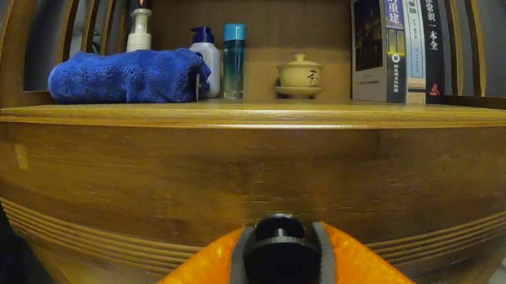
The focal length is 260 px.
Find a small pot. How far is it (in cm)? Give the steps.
Position in the image: (299, 72)
Edges: (278, 70), (322, 70)
Span in the image = 322 - 278 = 44 px
Physical span ~ 7.7 cm
Distance = focal length * physical span / span in the image = 260 * 7.7 / 44 = 45.5 cm
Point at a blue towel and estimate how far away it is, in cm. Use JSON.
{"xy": [140, 76], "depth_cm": 23.0}
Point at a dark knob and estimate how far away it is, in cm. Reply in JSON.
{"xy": [281, 255], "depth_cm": 11.1}
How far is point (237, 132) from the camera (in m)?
0.143
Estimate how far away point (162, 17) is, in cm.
49.2
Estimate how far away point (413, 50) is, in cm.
33.7
